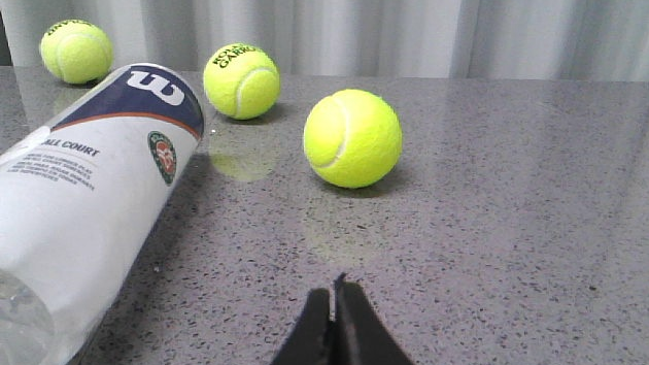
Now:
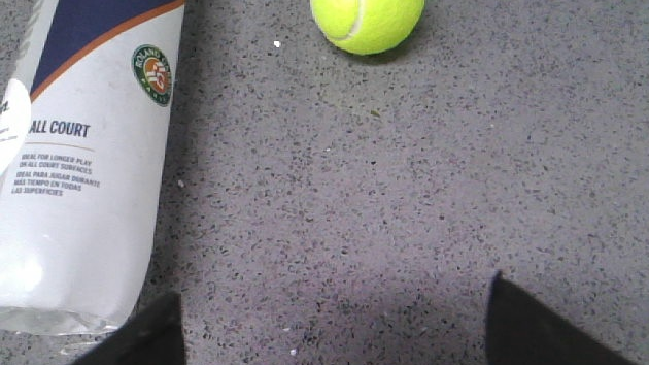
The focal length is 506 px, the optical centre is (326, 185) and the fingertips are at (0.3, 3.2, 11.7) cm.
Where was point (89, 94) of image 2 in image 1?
[105, 136]
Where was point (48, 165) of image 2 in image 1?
[51, 162]
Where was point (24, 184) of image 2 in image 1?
[22, 167]
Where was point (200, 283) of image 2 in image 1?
[157, 350]
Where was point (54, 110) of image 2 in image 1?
[70, 137]
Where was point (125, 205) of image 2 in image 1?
[111, 215]
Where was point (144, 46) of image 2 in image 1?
[161, 134]
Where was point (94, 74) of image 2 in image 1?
[114, 127]
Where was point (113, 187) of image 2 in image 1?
[106, 197]
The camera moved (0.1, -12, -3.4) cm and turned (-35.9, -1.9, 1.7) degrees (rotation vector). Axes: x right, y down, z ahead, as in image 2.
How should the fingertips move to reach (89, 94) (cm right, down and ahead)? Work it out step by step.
In image 1: (105, 136)
Lens distortion: small
Corrected for the turn = (105, 136) rotated by (35.9, 1.9, -1.7) degrees = (51, -247)
Disparity in y = -247 - 94 = -341 px
Pixels from centre = -247 - 185 = -432 px
Depth = (focal length × move down - pixels from centre × move ahead) / disparity = (506 × (-12) - (-432) × (-3.4)) / (-341) = (-6072 - 1468.8) / (-341) = -7540.8 / (-341) = 22.1 cm
Right of the camera = (x - centre x) × depth / focal length = (89 - 326) × 22.1 / 506 = -10.4 cm
Down from the camera = (y - centre y) × depth / focal length = (94 - 185) × 22.1 / 506 = -4.0 cm
From the fingertips = (right, down, depth) - fingertips = (-10.4, -4.0, 22.1) - (0.3, 3.2, 11.7) = (-10.7, -7.2, 10.4) cm
Is that point where the fingertips would close? no
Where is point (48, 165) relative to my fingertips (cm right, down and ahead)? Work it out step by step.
In image 1: (51, 162)
Lens distortion: small
Corrected for the turn = (51, 162) rotated by (35.9, 1.9, -1.7) degrees = (-3, -201)
Disparity in y = -201 - 165 = -366 px
Pixels from centre = -201 - 185 = -386 px
Depth = (focal length × move down - pixels from centre × move ahead) / disparity = (506 × (-12) - (-386) × (-3.4)) / (-366) = (-6072 - 1312.4) / (-366) = -7384.4 / (-366) = 20.2 cm
Right of the camera = (x - centre x) × depth / focal length = (48 - 326) × 20.2 / 506 = -11.1 cm
Down from the camera = (y - centre y) × depth / focal length = (165 - 185) × 20.2 / 506 = -0.8 cm
From the fingertips = (right, down, depth) - fingertips = (-11.1, -0.8, 20.2) - (0.3, 3.2, 11.7) = (-11.4, -4.0, 8.5) cm
Is that point where the fingertips would close? no
